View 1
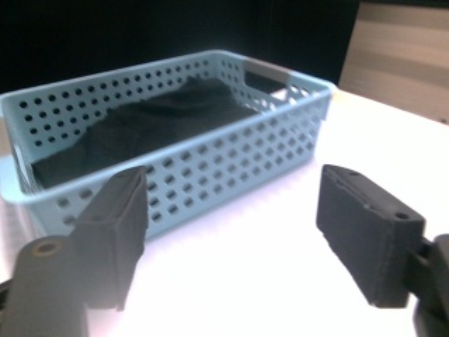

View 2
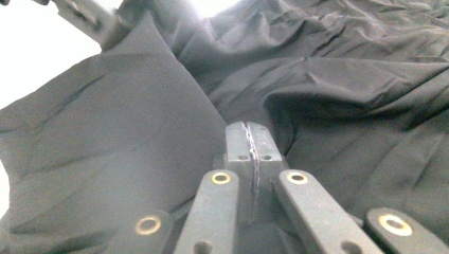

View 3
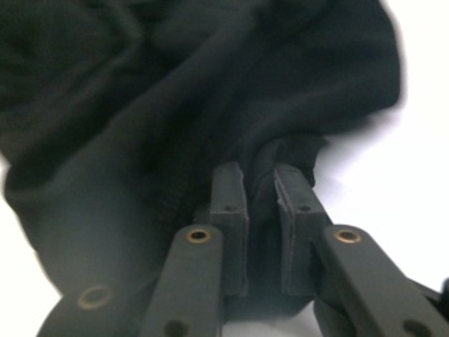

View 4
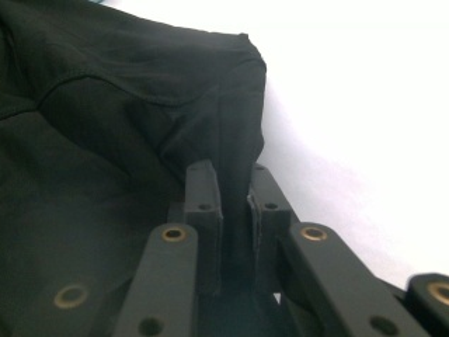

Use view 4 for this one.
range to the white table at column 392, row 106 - 20 cm
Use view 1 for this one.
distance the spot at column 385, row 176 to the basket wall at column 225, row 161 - 18 cm
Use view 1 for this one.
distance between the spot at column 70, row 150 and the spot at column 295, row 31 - 113 cm
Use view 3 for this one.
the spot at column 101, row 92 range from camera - 15 cm
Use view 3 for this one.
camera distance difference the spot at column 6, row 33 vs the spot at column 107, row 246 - 10 cm
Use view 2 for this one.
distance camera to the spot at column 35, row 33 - 22 cm
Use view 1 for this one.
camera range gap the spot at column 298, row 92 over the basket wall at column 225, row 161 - 8 cm
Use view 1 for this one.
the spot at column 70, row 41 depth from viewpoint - 95 cm
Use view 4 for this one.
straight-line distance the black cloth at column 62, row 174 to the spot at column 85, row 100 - 4 cm
